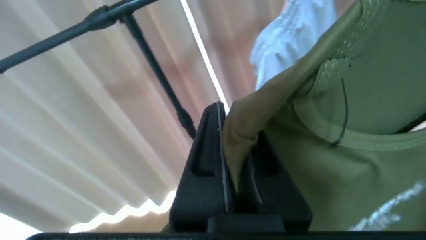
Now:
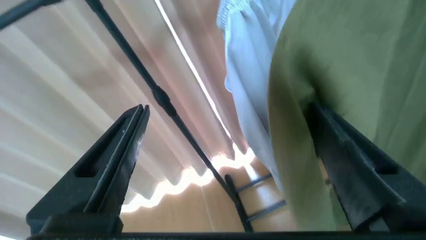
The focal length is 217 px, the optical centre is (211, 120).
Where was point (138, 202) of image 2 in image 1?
[148, 208]
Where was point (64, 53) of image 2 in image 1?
[100, 62]
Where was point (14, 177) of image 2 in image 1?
[41, 169]
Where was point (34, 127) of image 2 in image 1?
[64, 126]
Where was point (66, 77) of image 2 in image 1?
[99, 84]
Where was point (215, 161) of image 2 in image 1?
hidden
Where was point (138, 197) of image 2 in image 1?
[149, 203]
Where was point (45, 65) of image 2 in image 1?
[82, 72]
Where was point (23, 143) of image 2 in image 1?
[53, 139]
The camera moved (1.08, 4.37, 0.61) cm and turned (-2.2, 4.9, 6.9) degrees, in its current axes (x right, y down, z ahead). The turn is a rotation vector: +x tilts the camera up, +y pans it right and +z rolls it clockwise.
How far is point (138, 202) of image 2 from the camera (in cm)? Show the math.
Same point in image 1: (148, 208)
Lens distortion: small
Without the rotation = (148, 208) rotated by (2.2, -4.9, -6.9) degrees = (139, 209)
Shift in y = 209 − 202 = 7 px, too small to triangulate
Depth ≈ 136.0 cm
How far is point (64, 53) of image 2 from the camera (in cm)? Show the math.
Same point in image 1: (100, 62)
Lens distortion: small
Without the rotation = (100, 62) rotated by (2.2, -4.9, -6.9) degrees = (67, 66)
Shift in y = 66 − 53 = 13 px
Pixels from centre = 66 − 120 = -54 px
Depth = (focal length × move down − pixels from centre × move ahead) / shift = (217 × 4.37 − (-54) × 0.61) / 13 = (948.29 − (-32.94)) / 13 = 981.23 / 13 = 75.5 cm
